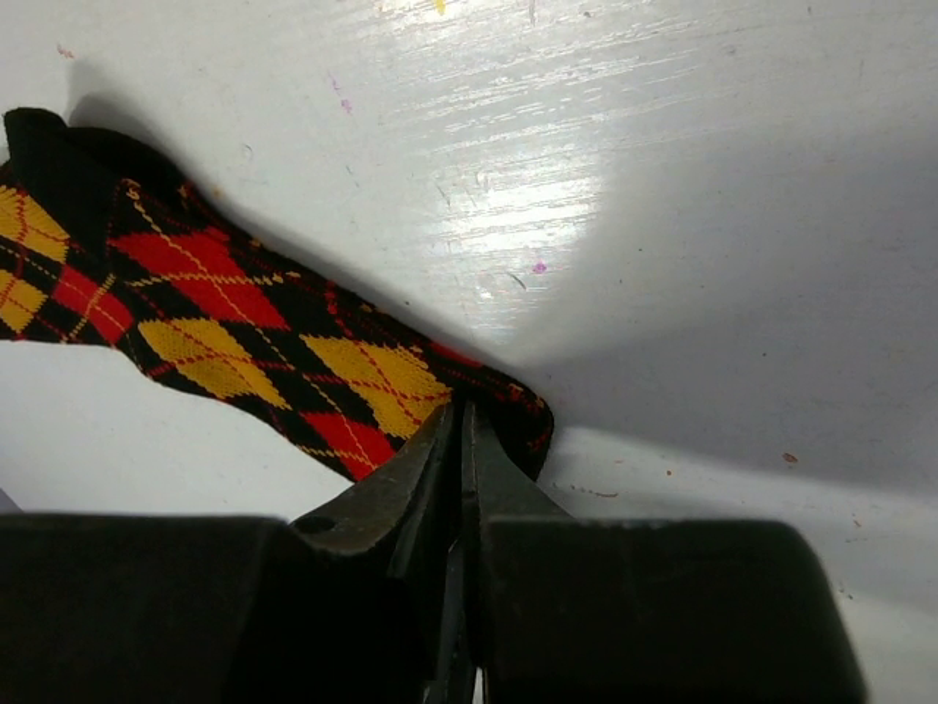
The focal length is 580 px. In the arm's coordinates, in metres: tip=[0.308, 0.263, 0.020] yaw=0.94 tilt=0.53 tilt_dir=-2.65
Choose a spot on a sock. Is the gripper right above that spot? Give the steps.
Sock: at (119, 257)
Where the gripper would land: (479, 396)
Offset right in the picture ≈ -0.111 m
Offset up in the picture ≈ 0.024 m
Picture right, in the arm's axes = (cos(yaw), sin(yaw)) = (cos(0.94), sin(0.94)) = (0.590, 0.808)
Picture up, in the arm's axes = (-sin(yaw), cos(yaw)) = (-0.808, 0.590)
Move = offset right * picture right + offset up * picture up = -0.111 * (0.590, 0.808) + 0.024 * (-0.808, 0.590) = (-0.085, -0.076) m
New position = tip + move = (0.308, 0.263) + (-0.085, -0.076) = (0.223, 0.187) m
Length of the move = sqrt((-0.085)^2 + (-0.076)^2) = 0.114 m
Lined up (within 0.02 m)? 0.114 >= 0.02, so no
